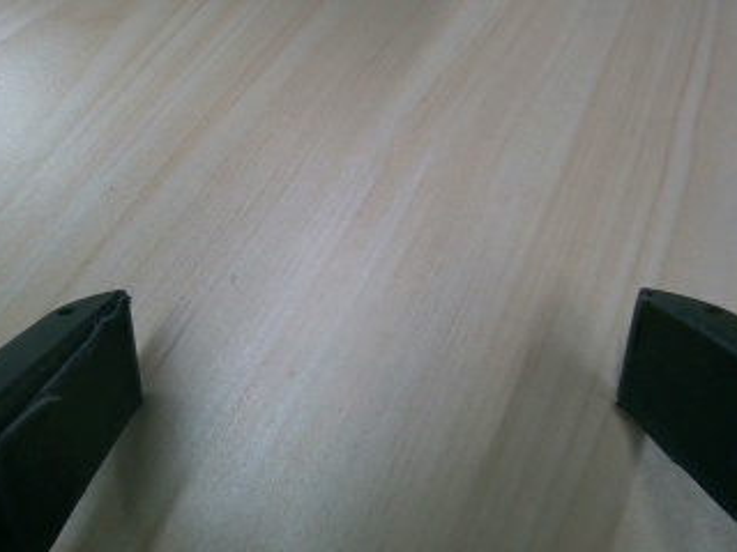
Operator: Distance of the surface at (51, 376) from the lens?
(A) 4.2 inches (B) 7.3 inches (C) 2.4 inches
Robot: C
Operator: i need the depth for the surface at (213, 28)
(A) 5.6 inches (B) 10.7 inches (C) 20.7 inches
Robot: A
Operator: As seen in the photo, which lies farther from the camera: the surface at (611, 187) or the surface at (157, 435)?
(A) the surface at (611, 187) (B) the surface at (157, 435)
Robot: A
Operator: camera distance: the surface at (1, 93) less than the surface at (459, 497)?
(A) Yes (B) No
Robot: B
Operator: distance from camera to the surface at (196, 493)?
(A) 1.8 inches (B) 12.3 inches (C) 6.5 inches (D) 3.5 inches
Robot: D
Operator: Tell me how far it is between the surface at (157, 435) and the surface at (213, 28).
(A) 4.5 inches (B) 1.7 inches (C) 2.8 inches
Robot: A
